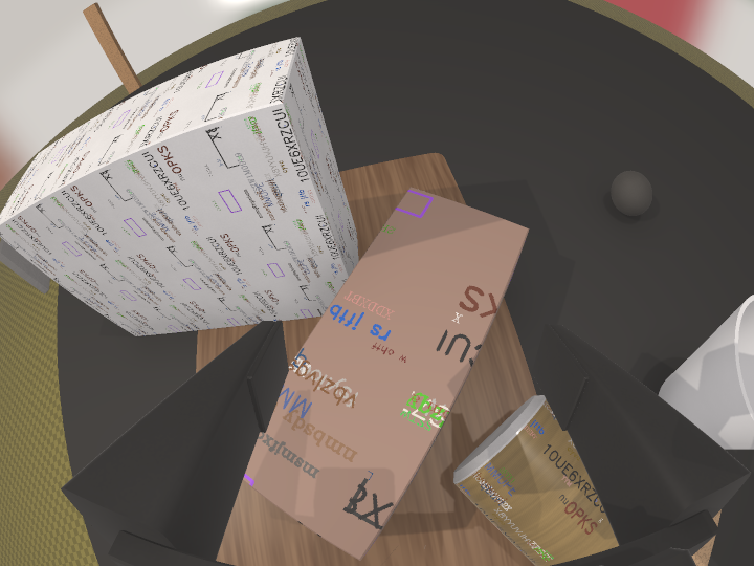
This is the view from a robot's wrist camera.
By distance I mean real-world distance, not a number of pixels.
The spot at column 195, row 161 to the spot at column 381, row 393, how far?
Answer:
12.9cm.
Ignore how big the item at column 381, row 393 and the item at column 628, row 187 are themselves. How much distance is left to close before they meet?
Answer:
12.8cm.
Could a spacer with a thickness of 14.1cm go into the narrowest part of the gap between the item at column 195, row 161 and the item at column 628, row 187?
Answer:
Yes.
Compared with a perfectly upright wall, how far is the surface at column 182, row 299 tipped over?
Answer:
0 deg.
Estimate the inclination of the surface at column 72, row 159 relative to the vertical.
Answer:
90 deg.
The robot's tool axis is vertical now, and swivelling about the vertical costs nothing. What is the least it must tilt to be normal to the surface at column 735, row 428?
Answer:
83 deg.
